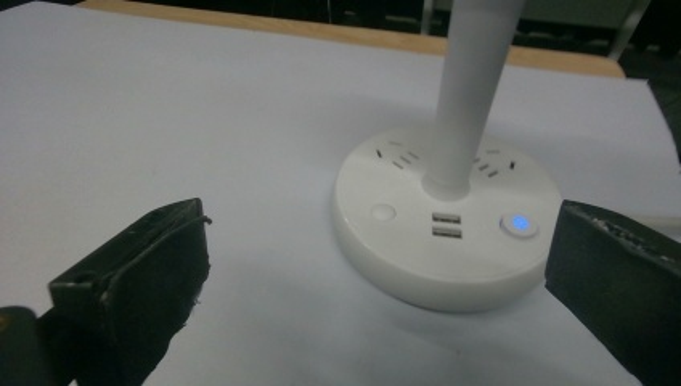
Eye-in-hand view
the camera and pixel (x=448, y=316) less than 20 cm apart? Yes.
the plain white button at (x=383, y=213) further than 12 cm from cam Yes.
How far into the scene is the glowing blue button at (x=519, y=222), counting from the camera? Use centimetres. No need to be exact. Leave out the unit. 16
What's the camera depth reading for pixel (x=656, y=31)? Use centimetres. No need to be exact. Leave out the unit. 139
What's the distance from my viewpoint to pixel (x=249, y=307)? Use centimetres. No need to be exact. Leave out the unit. 17
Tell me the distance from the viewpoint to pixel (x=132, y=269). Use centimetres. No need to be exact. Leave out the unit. 6
